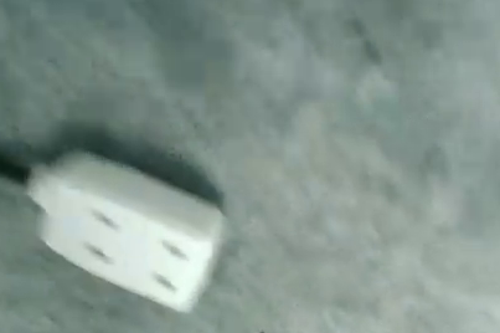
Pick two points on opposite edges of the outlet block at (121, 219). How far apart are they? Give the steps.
True size ≈ 3.6 cm
Endpoints: (96, 276), (142, 173)
Apparent size = √((142 − 96)² + (276 − 173)²) = 113 px
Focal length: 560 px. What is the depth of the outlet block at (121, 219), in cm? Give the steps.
Distance = focal length × true size ÷ apparent size = 560 × 3.6 ÷ 113 = 17.8 cm
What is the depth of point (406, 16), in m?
0.15
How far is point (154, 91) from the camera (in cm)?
16.2
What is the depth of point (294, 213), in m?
0.18
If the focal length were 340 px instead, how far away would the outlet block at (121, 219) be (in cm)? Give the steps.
Distance = focal length × true size ÷ apparent size = 340 × 3.6 ÷ 113 = 10.8 cm
